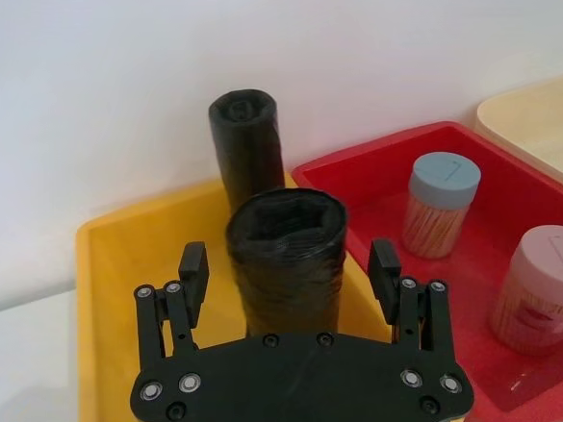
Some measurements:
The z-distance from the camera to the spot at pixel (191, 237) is 35.5 cm.
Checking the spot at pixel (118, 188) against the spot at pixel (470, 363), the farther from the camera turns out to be the spot at pixel (118, 188).
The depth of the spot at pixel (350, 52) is 32.7 cm.
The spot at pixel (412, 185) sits 31.4 cm from the camera.
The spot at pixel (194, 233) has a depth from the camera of 35.3 cm.
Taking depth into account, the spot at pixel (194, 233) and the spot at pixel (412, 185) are 19.7 cm apart.
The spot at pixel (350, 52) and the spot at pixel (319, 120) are 6.5 cm apart.
